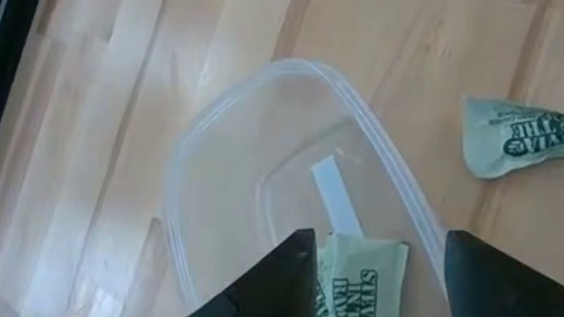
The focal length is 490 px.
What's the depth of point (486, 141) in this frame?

168mm

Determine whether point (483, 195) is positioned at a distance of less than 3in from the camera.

Nope

